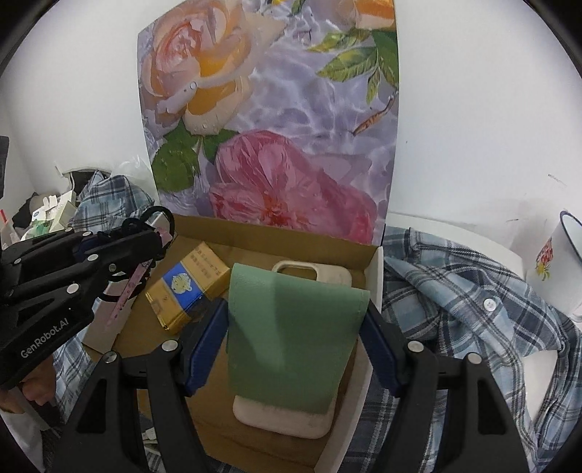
**Question:** Given the spot at [296, 365] and the spot at [287, 245], return the one closer to the camera. Reply in plain English.
**Answer:** Between the spot at [296, 365] and the spot at [287, 245], the one that comes first in depth is the spot at [296, 365].

**Question:** What's the straight distance from the spot at [187, 132] over to the spot at [190, 303]? Reply in plain English.
**Answer:** A string stretched from the spot at [187, 132] to the spot at [190, 303] would measure 17.4 cm.

**Question:** From the camera, how far is the spot at [190, 303]? Reply in plain English.
**Answer:** From the viewpoint of this photo, the spot at [190, 303] is 17.7 cm away.

**Question:** what depth is the spot at [187, 132] at
Reply in plain English.
**Answer:** From the viewpoint of this photo, the spot at [187, 132] is 19.9 cm away.

**Question:** Can you tell how far the spot at [325, 239] is from the camera? Reply in plain English.
**Answer:** Judging by eye, the spot at [325, 239] is 18.0 cm from the camera.

**Question:** For this image, is the spot at [470, 176] less than 8 cm away from the camera? Yes or no?
**Answer:** No

**Question:** For this image, determine the depth of the spot at [318, 206]. Reply in plain English.
**Answer:** The spot at [318, 206] has a depth from the camera of 19.3 cm.

